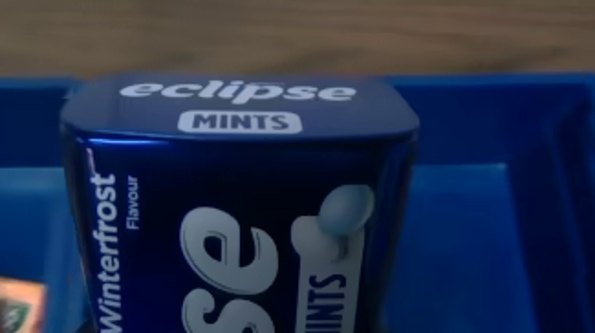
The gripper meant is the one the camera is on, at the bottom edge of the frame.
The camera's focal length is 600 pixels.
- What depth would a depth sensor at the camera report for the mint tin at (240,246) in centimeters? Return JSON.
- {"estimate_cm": 6.3}
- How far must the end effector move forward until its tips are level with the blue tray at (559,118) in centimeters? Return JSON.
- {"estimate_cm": 15.2}
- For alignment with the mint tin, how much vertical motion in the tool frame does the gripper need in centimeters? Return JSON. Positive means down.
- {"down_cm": -3.5}
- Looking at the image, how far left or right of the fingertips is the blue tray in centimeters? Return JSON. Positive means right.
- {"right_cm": 12.7}
